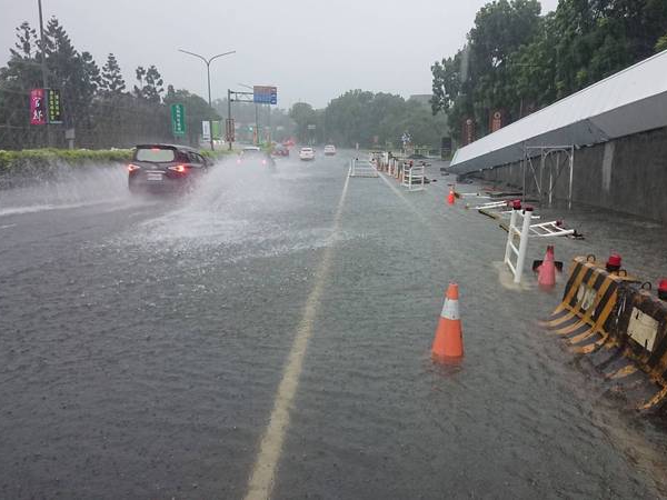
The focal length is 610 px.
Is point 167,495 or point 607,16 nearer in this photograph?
point 167,495

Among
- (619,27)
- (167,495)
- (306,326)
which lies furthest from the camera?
(619,27)

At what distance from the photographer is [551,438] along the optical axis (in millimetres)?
3710

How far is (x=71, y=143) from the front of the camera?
3238 cm

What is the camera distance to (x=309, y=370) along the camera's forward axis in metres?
4.83

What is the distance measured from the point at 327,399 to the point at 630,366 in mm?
2460

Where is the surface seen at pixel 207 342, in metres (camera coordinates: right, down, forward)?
(-1.13, 0.83, 5.53)

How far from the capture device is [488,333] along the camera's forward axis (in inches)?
230

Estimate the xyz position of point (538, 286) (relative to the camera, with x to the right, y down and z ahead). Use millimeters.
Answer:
(2716, 479, 7966)

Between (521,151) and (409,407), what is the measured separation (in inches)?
795

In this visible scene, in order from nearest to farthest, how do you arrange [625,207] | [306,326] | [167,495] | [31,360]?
[167,495], [31,360], [306,326], [625,207]

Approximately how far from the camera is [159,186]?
1880cm

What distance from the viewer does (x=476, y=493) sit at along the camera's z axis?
310 centimetres

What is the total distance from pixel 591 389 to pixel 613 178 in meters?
14.4

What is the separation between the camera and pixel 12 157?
25396 millimetres

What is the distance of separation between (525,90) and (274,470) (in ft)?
155

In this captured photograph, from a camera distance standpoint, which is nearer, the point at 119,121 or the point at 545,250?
the point at 545,250

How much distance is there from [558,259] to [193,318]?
6.37 meters

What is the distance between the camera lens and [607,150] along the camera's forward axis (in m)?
17.4

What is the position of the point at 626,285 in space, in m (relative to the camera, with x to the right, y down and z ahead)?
(2.59, 0.31, 5.29)

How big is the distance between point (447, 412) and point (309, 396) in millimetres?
967

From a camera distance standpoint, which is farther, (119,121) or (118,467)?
(119,121)

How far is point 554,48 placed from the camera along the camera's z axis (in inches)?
1583
